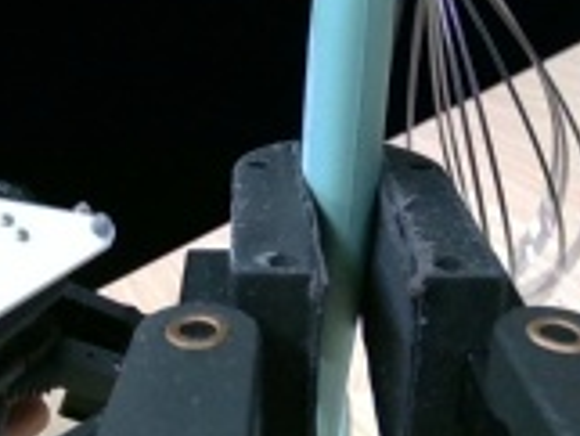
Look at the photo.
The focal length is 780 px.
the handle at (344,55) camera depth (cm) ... 8.9
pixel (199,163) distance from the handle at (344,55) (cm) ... 110.9
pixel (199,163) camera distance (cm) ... 118.7
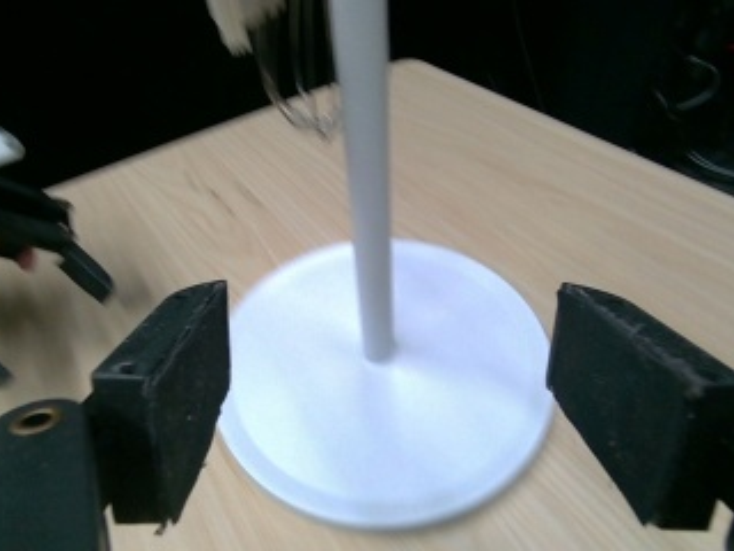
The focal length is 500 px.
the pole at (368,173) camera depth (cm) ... 21.2
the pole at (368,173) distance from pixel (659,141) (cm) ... 160.0
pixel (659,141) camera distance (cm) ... 151.3
